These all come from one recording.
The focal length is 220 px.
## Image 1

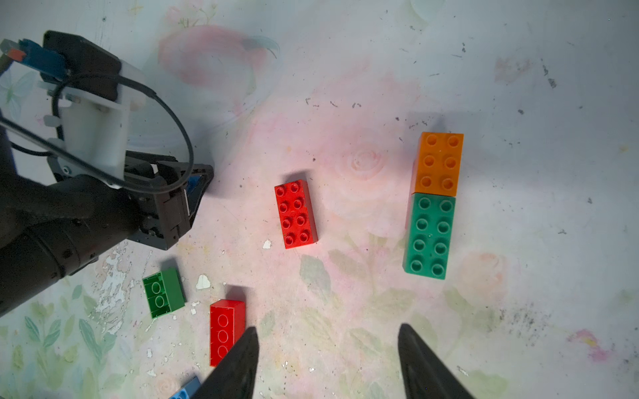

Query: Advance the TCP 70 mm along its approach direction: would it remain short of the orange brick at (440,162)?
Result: yes
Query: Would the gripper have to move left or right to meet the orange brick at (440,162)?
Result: right
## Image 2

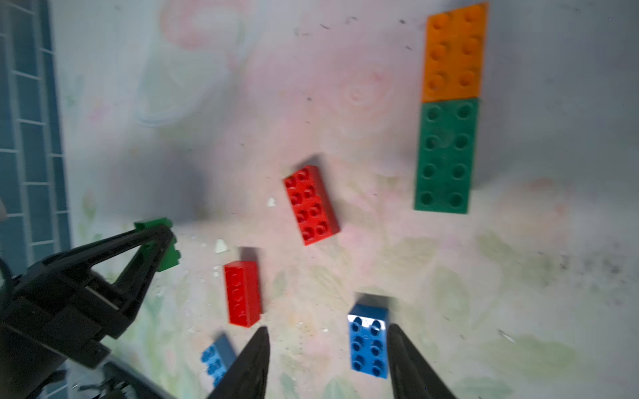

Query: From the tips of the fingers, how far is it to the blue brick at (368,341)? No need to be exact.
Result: 115 mm
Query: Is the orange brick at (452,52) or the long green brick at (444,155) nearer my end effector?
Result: the long green brick
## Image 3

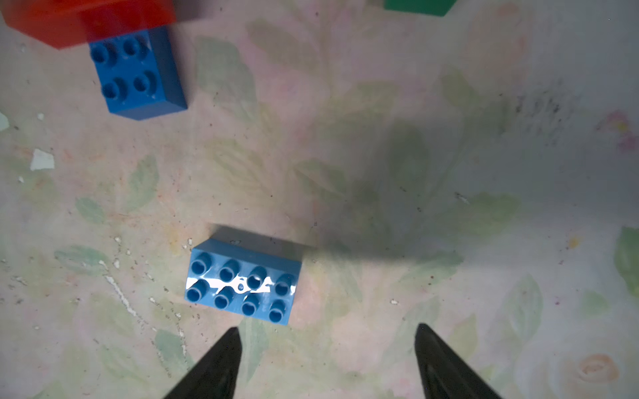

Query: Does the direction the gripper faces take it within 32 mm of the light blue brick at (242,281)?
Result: no
